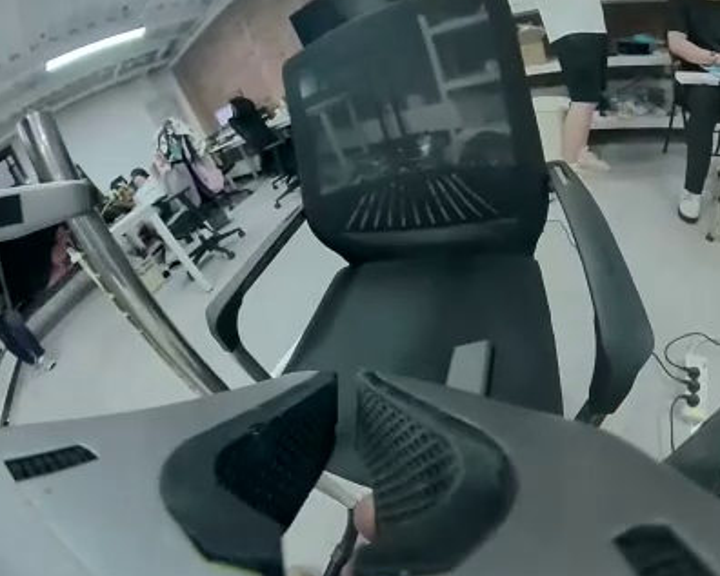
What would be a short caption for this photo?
Gripper facing an office chair
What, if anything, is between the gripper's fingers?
A small whitish object is between the fingers, with what looks like a fingertip beside it.
The point at [471, 369] is how far from the camera? Round it. Tell me briefly.
Approximately 0.4 m.
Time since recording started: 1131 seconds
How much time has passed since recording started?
1131 seconds have passed since recording started.
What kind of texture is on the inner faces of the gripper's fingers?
A ridged, grid-like texture
